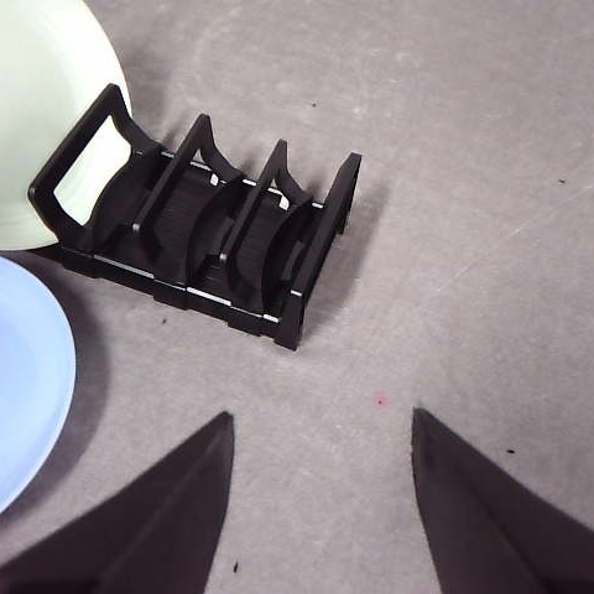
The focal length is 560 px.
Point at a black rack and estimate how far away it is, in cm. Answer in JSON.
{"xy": [228, 246], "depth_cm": 33.3}
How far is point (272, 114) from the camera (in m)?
0.488
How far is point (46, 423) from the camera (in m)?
0.338
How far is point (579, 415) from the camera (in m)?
0.383
